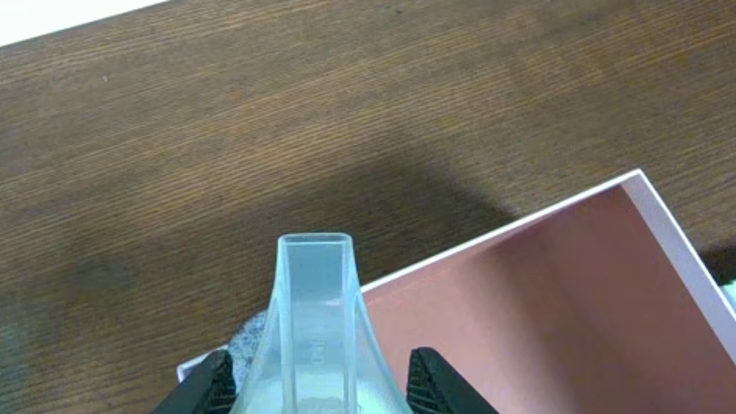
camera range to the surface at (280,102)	11.9 inches.
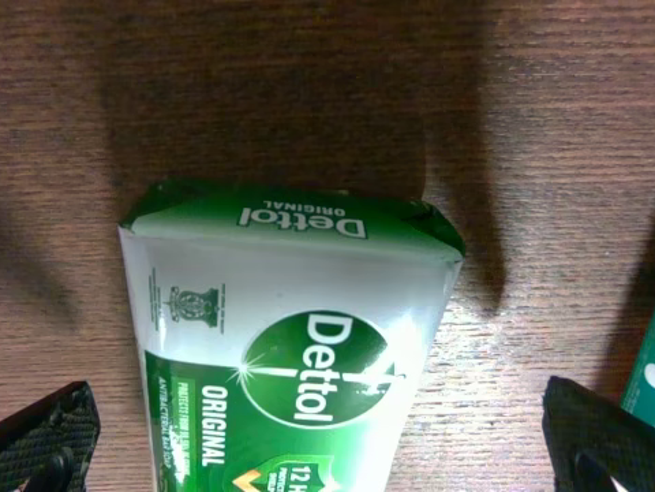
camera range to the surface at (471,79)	3.2 inches.
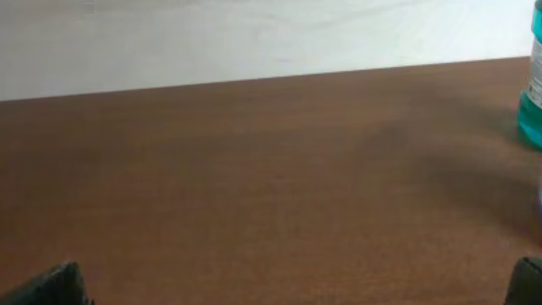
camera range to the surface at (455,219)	13.7 inches.
